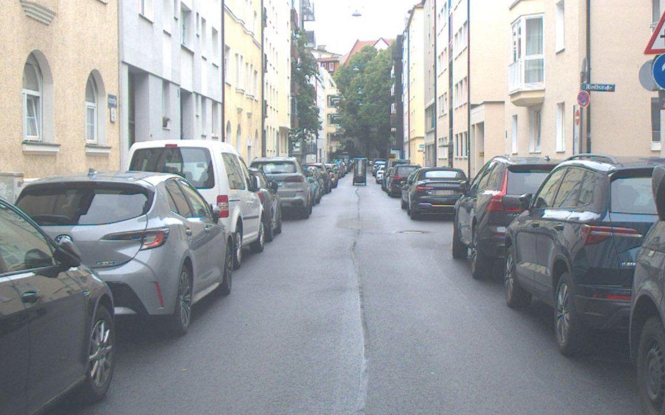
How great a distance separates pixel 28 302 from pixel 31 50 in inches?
525

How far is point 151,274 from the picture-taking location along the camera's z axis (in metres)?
8.11

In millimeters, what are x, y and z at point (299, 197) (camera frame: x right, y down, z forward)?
(-941, -273, 26970)

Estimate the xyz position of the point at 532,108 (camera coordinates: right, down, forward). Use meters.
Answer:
(6.72, -3.16, 31.37)

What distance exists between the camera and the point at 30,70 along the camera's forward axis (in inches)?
721

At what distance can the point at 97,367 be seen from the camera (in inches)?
247

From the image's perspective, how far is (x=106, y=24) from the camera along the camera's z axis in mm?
22179

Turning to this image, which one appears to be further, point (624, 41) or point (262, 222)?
point (624, 41)

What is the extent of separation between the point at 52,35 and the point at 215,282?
9.79 metres

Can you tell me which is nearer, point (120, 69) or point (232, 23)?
point (120, 69)

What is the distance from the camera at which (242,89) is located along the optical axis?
46.8m

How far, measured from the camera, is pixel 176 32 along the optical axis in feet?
99.0

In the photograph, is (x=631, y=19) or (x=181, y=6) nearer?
(x=631, y=19)

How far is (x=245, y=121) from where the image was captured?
4943 centimetres

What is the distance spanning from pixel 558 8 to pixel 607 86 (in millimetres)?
4340

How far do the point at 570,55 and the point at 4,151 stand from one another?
1586 cm

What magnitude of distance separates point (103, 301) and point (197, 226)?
2.78m

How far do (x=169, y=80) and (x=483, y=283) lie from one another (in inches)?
734

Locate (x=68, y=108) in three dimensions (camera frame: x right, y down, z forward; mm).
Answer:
(-5299, -1912, 19310)

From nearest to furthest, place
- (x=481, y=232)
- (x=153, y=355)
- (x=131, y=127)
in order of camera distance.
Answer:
(x=153, y=355) < (x=481, y=232) < (x=131, y=127)

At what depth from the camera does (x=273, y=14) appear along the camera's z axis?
67.3 meters

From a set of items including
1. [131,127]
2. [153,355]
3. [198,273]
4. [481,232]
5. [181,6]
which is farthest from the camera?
[181,6]

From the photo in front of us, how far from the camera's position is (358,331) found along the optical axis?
343 inches
